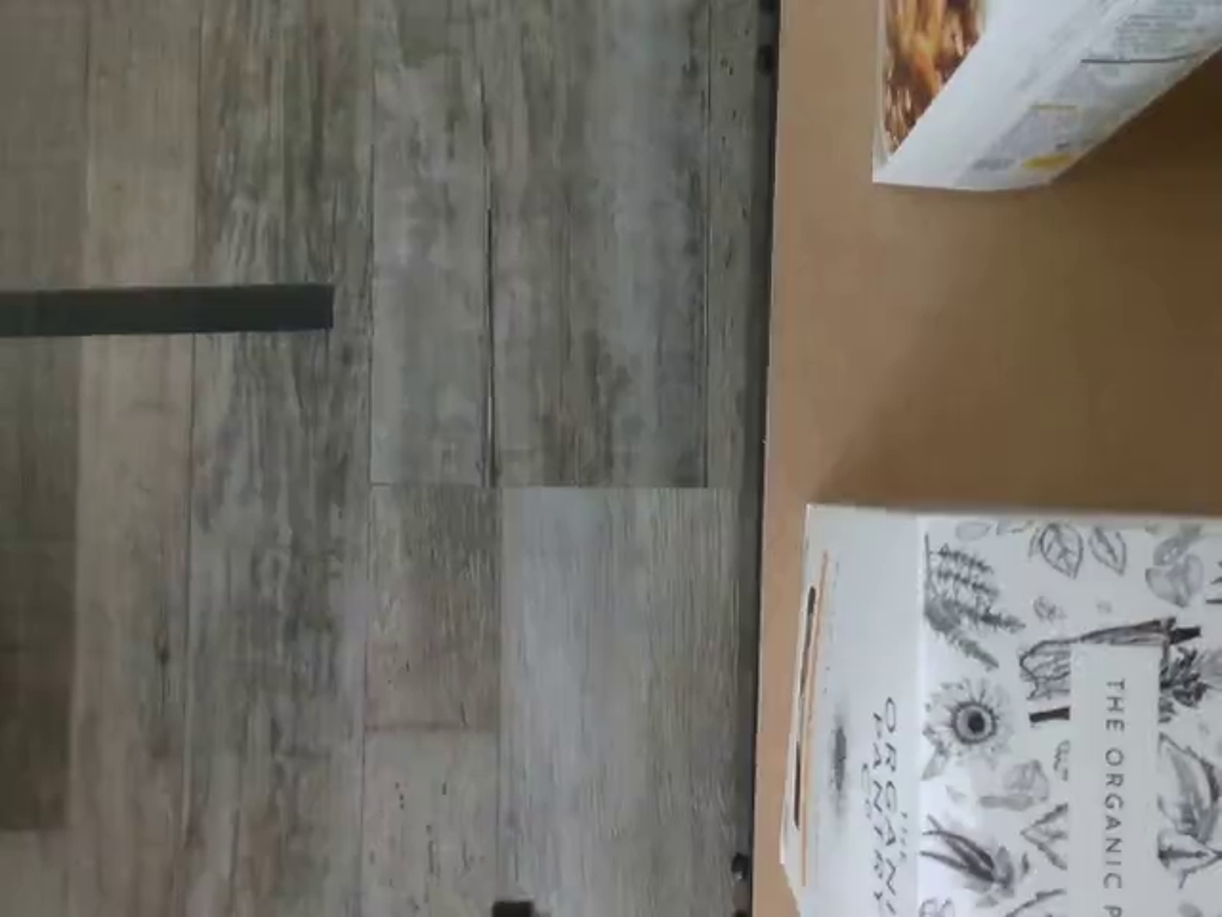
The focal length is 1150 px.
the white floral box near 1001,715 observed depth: 7.8 inches
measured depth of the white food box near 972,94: 11.4 inches
